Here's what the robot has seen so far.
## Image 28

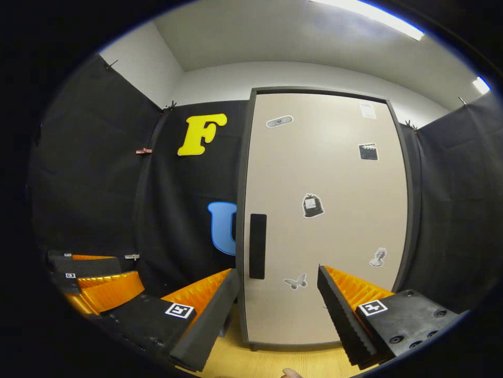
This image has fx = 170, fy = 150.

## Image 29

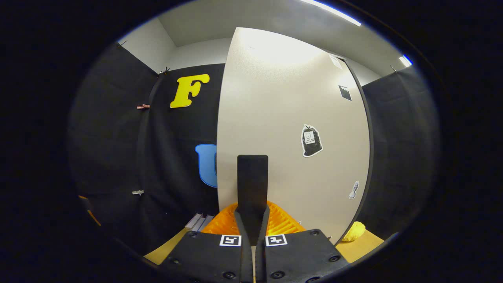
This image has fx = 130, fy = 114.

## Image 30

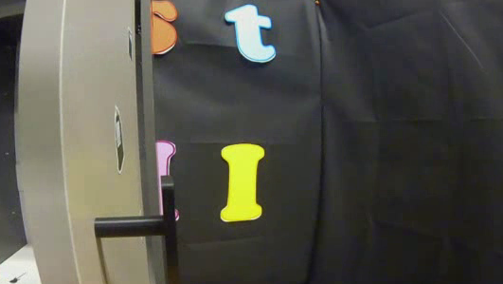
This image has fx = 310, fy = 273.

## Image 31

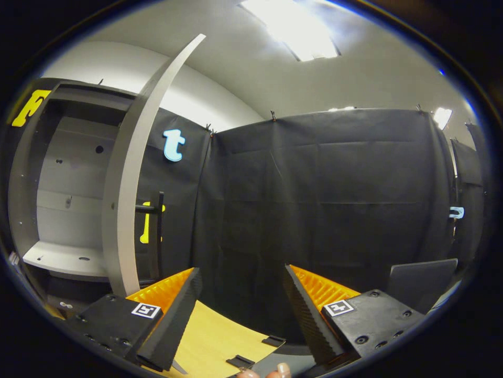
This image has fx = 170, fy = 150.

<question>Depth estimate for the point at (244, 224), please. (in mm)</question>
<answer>1022 mm.</answer>
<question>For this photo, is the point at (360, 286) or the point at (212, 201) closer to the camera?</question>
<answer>The point at (360, 286).</answer>
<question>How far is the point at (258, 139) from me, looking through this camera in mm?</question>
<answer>1113 mm.</answer>
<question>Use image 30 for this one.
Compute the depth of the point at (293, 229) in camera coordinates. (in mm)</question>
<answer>1177 mm.</answer>
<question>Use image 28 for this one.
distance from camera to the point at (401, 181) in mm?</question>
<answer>253 mm.</answer>
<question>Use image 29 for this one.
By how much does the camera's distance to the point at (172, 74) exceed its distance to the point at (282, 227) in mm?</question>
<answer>694 mm.</answer>
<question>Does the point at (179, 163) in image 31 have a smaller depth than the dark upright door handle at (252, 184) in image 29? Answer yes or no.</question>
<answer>No.</answer>
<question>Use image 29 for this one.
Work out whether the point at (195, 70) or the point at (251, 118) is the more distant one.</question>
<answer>The point at (195, 70).</answer>
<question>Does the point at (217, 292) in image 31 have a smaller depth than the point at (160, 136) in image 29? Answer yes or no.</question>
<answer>No.</answer>
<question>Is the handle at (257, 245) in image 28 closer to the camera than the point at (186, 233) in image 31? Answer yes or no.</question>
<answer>Yes.</answer>
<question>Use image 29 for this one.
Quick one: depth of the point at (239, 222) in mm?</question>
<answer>93 mm.</answer>
